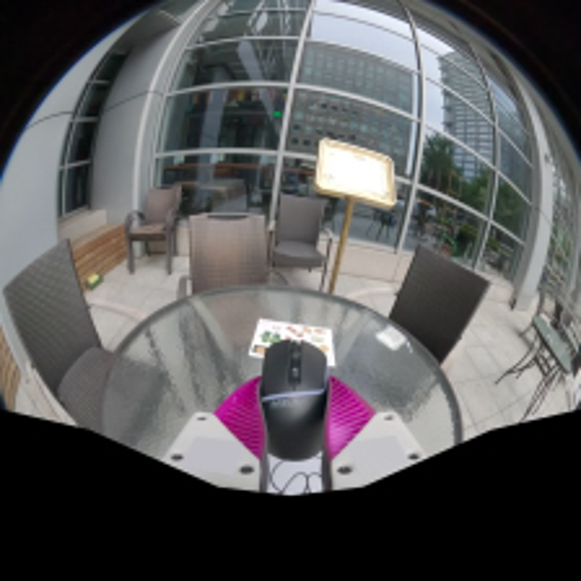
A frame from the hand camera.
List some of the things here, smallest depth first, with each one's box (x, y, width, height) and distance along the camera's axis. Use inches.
1. printed paper sheet: [249, 319, 86, 47]; 23.6 in
2. gold sign stand: [314, 140, 83, 153]; 38.9 in
3. brown wicker chair: [389, 246, 101, 117]; 41.2 in
4. brown wicker chair: [176, 213, 94, 85]; 52.1 in
5. green tree: [420, 135, 39, 54]; 90.4 in
6. brown wicker chair: [124, 184, 58, 91]; 95.9 in
7. brown wicker chair: [270, 195, 62, 95]; 97.7 in

